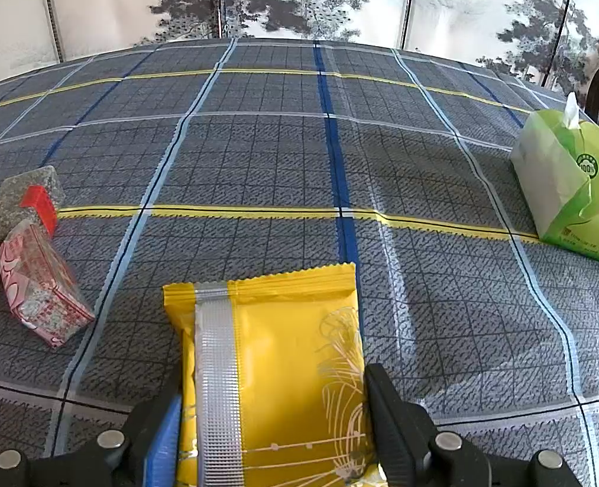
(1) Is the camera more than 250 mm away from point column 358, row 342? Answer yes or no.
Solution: no
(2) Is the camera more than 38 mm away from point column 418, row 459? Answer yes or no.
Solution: yes
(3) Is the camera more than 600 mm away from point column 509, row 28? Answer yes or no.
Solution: yes
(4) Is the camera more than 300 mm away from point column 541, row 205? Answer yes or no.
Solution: no
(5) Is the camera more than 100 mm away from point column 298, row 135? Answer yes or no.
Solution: yes
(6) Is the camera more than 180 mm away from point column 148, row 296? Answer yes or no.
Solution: no
